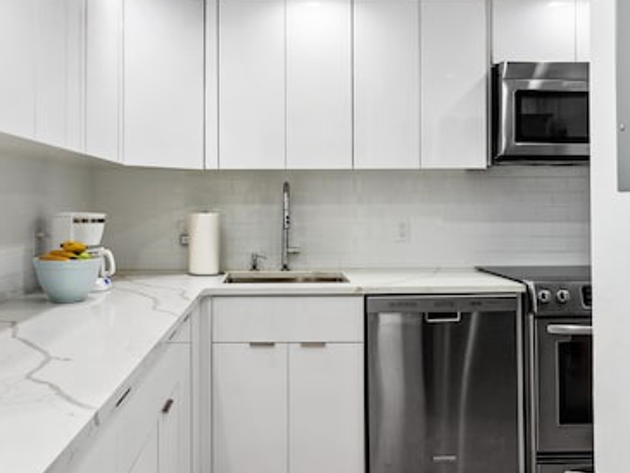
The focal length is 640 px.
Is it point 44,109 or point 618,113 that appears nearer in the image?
point 618,113

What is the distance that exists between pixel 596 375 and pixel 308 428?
1691 millimetres

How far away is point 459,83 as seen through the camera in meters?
3.06

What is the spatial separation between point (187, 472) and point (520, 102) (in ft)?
7.02

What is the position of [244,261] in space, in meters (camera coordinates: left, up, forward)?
(0.37, -0.13, 3.35)

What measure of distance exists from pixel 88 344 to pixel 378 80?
198 cm

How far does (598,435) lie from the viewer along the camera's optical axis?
127 centimetres

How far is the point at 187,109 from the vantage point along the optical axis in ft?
9.79

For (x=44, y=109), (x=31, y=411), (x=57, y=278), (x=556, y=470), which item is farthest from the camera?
(x=556, y=470)

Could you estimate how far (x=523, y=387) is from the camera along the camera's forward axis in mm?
2787

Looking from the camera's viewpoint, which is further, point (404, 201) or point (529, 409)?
point (404, 201)

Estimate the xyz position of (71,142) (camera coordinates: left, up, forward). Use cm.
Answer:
(78, 30, 205)

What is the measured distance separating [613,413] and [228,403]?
6.08 ft

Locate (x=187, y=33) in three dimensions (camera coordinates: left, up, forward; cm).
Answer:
(60, 95, 297)

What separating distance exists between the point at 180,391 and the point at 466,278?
4.69 feet

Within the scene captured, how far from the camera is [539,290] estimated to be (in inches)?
107

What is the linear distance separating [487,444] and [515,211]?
4.07ft

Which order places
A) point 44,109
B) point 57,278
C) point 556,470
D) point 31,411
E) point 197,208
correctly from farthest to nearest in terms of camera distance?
point 197,208
point 556,470
point 57,278
point 44,109
point 31,411

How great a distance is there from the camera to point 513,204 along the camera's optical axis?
340cm

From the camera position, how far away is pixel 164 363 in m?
1.89

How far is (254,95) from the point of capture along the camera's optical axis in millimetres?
3048

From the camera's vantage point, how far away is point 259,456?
2.77 metres

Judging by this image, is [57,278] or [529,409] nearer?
[57,278]
